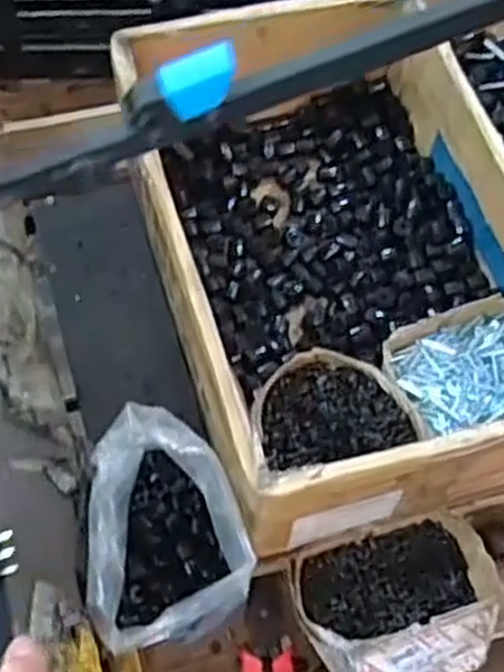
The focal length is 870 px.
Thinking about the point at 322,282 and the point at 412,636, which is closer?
the point at 412,636

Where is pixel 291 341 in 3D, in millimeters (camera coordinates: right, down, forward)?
(42, 6, 914)

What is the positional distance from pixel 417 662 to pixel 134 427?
316mm

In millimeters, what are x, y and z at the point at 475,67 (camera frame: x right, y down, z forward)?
(291, -348, 1137)

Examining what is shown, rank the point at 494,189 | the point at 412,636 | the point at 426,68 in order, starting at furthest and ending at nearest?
1. the point at 426,68
2. the point at 494,189
3. the point at 412,636

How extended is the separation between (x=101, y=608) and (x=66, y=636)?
4.9 cm

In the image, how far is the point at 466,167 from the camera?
94.1 cm

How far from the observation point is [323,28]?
0.992 meters

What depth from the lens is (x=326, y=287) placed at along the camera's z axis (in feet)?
3.150

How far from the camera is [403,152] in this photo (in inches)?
40.42

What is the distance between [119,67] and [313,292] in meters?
0.311

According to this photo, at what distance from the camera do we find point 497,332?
0.876 m

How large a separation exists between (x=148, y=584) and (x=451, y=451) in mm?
291

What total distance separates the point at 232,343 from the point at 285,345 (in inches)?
2.17

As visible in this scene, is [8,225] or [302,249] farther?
[302,249]

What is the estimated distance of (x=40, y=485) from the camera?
2.225ft

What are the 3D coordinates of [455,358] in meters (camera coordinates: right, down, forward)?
(0.203, 0.023, 0.862)

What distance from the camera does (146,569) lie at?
0.765 metres

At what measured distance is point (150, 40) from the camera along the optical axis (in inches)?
35.64

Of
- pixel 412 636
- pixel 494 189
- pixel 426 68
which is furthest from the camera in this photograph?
pixel 426 68

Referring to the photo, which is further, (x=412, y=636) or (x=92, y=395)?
(x=92, y=395)

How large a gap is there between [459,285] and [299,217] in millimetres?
199

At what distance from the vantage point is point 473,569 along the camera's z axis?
0.804 m
